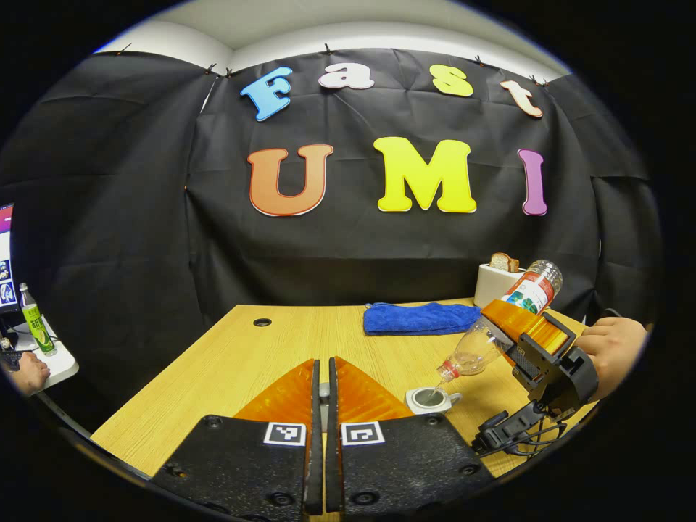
Camera-to-point at (x=338, y=247) range (millimeters)? Return JSON.

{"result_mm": 728}

Camera-to-point at (x=375, y=329) range (millimeters)? Return JSON.

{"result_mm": 539}

Camera-to-point at (x=348, y=90) range (millimeters)? Return JSON.

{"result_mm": 681}

Camera-to-point at (x=145, y=182) range (millimeters)? Return JSON.

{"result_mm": 483}

Camera-to-point at (x=249, y=278) range (millimeters)? Return JSON.

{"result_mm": 754}

Camera-to-point at (x=337, y=374) range (millimeters)? Return JSON.

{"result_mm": 120}

